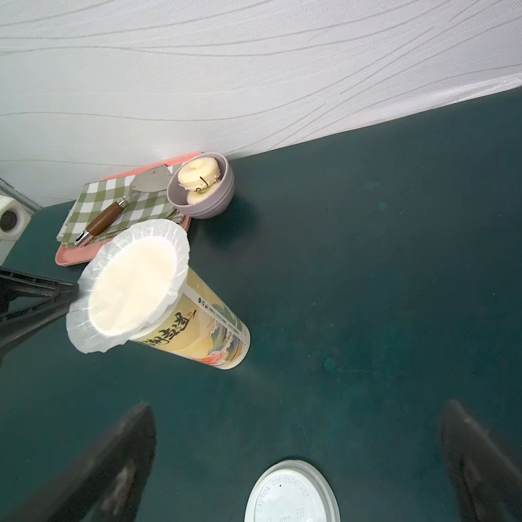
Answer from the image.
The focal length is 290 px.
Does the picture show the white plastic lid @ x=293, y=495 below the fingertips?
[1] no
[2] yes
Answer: [2]
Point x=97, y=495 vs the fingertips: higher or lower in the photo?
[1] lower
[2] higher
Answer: [1]
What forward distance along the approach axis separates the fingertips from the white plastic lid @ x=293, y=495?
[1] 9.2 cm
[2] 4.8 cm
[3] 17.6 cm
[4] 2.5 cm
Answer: [1]
